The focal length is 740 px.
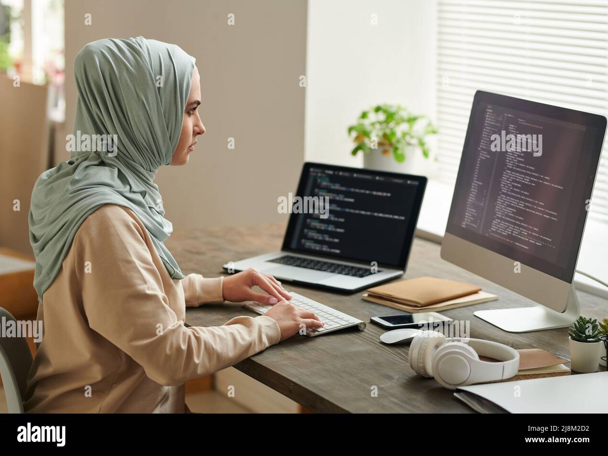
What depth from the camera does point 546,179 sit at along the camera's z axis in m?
1.52

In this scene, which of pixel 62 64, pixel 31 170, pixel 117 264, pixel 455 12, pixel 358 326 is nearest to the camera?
pixel 117 264

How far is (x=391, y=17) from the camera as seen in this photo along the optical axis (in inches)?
106

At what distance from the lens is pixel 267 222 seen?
283 centimetres

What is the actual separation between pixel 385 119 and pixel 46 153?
1667mm

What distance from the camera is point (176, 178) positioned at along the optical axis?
10.0 feet

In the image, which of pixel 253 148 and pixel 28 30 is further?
pixel 28 30

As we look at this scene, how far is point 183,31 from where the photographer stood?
9.39 ft

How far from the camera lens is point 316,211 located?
201 cm

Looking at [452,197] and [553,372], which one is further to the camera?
[452,197]

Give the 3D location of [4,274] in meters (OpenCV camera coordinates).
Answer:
(-1.12, 0.17, 2.76)

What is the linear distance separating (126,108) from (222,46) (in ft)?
4.95

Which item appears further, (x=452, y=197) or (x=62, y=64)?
(x=62, y=64)

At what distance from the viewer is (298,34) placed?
256cm

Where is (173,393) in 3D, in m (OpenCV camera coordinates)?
(-0.26, 0.32, 1.45)

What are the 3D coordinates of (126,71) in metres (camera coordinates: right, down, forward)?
(-0.32, -0.28, 1.31)

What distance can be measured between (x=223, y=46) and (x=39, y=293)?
65.1 inches

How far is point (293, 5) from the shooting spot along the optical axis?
255 cm

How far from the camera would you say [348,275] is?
1851mm

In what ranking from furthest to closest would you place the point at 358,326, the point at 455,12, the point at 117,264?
the point at 455,12 → the point at 358,326 → the point at 117,264

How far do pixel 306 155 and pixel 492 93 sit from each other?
106 centimetres

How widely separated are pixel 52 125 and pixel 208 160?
1.11 m

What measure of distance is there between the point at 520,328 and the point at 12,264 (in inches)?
82.0
